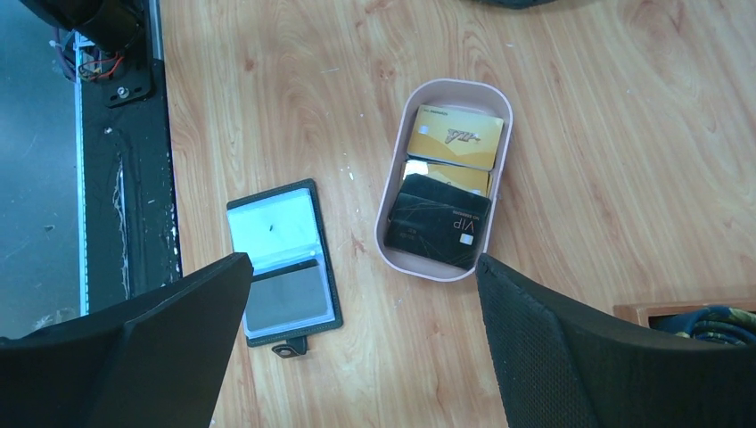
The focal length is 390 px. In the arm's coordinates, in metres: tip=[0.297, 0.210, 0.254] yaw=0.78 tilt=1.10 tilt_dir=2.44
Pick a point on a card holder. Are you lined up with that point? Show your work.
Card holder: at (292, 311)
Spot straight below the gripper: (409, 285)
Gap right in the image ≈ -0.116 m
Gap up in the image ≈ -0.026 m
Image right, in the arm's axes = (cos(yaw), sin(yaw)) = (cos(0.78), sin(0.78)) = (0.711, 0.703)
Image up, in the arm's axes = (-sin(yaw), cos(yaw)) = (-0.703, 0.711)
Move = gap right × image right + gap up × image up = -0.116 × (0.711, 0.703) + (-0.026) × (-0.703, 0.711) = (-0.064, -0.100) m
Target = tip + move = (0.297, 0.210) + (-0.064, -0.100) = (0.233, 0.110) m
Length of the move = √((-0.064)² + (-0.100)²) = 0.119 m
Lined up (within 0.02 m)? 0.119 ≥ 0.02, so no
